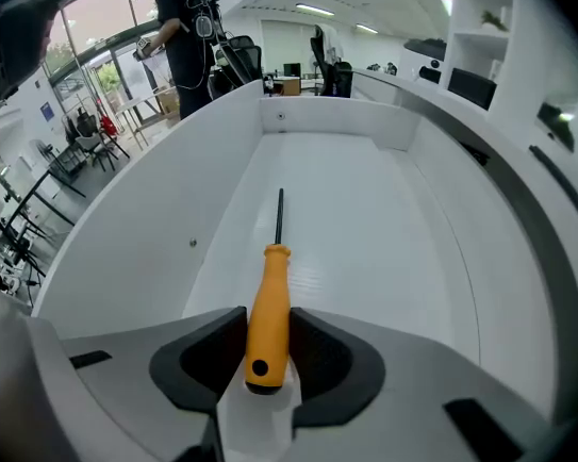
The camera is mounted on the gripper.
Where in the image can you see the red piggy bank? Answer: can't see any red piggy bank
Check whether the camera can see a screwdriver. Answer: yes
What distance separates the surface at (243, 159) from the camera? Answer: 19.5 centimetres
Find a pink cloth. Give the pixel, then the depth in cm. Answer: can't see any pink cloth
